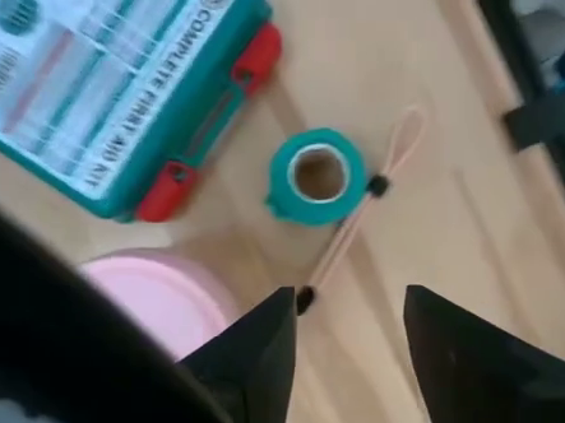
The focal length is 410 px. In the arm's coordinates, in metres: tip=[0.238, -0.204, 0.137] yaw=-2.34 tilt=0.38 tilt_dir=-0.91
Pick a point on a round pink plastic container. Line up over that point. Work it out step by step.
Round pink plastic container: at (166, 292)
Going straight down, the gripper lands at: (323, 271)
Offset right in the picture ≈ -0.069 m
Offset up in the picture ≈ -0.003 m
Picture right, in the arm's axes = (cos(yaw), sin(yaw)) = (cos(-2.34), sin(-2.34)) = (-0.696, -0.718)
Picture up, in the arm's axes = (-sin(yaw), cos(yaw)) = (0.718, -0.696)
Move = offset right × picture right + offset up × picture up = -0.069 × (-0.696, -0.718) + (-0.003) × (0.718, -0.696) = (0.046, 0.052) m
New position = tip + move = (0.238, -0.204) + (0.046, 0.052) = (0.284, -0.152) m
Length of the move = √(0.046² + 0.052²) = 0.069 m
Lined up before the move (within 0.02 m)? 0.069 ≥ 0.02, so no
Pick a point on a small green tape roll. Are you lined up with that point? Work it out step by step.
Small green tape roll: at (313, 152)
Going straight down, the gripper lands at: (323, 271)
Offset right in the picture ≈ -0.007 m
Offset up in the picture ≈ 0.064 m
Picture right, in the arm's axes = (cos(yaw), sin(yaw)) = (cos(-2.34), sin(-2.34)) = (-0.696, -0.718)
Picture up, in the arm's axes = (-sin(yaw), cos(yaw)) = (0.718, -0.696)
Move = offset right × picture right + offset up × picture up = -0.007 × (-0.696, -0.718) + 0.064 × (0.718, -0.696) = (0.051, -0.040) m
New position = tip + move = (0.238, -0.204) + (0.051, -0.040) = (0.289, -0.244) m
Length of the move = √(0.051² + (-0.040)²) = 0.065 m
Lined up (within 0.02 m)? 0.065 ≥ 0.02, so no
